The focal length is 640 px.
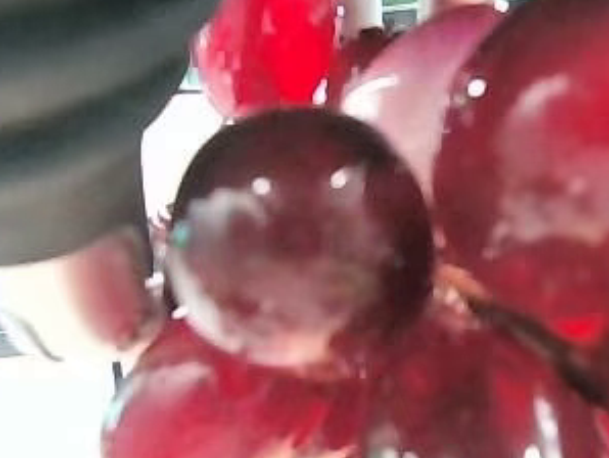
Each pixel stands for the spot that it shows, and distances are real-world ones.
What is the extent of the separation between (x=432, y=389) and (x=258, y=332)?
2.0cm

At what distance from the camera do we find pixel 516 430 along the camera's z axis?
61mm

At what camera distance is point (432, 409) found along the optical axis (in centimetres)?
6.6

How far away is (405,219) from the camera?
0.07m

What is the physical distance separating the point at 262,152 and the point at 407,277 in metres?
0.02

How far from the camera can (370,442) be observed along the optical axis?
0.07 m

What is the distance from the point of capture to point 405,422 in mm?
68

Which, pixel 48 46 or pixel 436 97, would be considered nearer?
pixel 48 46

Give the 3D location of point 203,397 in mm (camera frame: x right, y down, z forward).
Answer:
(-13, 22, 84)

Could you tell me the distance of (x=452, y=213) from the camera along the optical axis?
0.07m

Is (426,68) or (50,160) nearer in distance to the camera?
(50,160)

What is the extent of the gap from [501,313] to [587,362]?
0.43 inches

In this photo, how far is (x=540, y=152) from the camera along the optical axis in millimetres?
64

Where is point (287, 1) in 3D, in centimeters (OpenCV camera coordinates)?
(-0.3, -4.4, 12.6)

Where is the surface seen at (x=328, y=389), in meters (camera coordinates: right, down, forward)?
(0.003, 0.021, 0.085)

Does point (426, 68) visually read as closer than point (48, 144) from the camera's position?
No

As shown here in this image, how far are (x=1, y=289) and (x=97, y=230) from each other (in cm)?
1.4

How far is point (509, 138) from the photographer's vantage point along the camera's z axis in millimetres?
65

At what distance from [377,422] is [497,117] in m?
0.04

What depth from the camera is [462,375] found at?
0.07 metres
